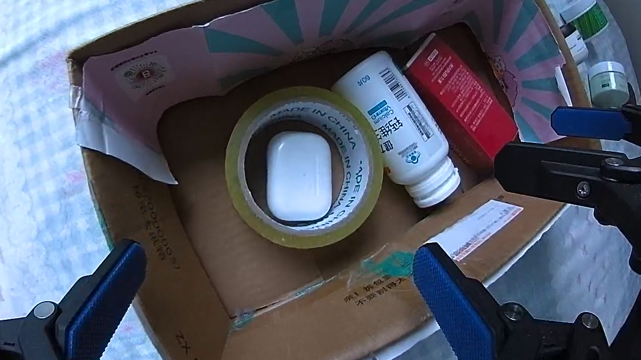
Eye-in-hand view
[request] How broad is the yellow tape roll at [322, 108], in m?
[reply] Around 0.094 meters
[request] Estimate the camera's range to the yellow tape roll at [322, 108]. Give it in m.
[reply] Around 0.194 meters
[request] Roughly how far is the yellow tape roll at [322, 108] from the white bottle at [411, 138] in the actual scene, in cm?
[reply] Around 5.9 centimeters
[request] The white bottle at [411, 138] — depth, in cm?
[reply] Around 18.8 centimeters
